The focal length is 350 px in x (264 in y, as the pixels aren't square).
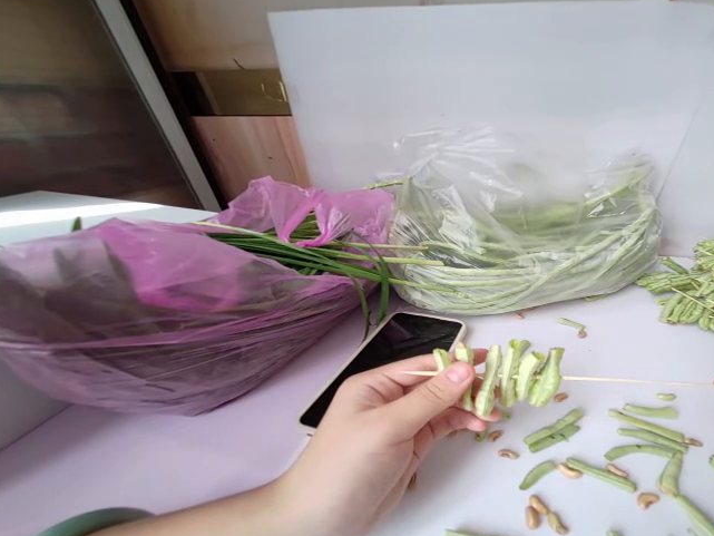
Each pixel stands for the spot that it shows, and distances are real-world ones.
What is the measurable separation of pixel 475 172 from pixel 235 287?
0.250 meters

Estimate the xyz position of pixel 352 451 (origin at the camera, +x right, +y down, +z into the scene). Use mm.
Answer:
(-1, 106, 152)

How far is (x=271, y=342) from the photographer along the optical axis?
0.923ft

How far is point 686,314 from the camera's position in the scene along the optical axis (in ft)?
0.877

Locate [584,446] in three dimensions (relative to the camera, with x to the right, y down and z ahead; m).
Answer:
(0.146, 0.157, 0.191)

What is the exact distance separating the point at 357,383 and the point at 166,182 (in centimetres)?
59.9

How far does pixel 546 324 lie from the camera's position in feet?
1.022

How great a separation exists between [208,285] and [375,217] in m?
0.183

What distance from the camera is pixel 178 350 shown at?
0.231m

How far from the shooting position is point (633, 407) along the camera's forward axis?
203 millimetres

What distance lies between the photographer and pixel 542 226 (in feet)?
1.267

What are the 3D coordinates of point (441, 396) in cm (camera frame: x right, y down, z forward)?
(4.1, 8.3, 16.1)

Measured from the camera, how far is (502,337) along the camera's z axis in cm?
31.0

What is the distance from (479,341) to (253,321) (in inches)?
7.80

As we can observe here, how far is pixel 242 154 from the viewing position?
2.093 ft

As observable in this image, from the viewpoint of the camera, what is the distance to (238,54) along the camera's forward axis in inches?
21.56
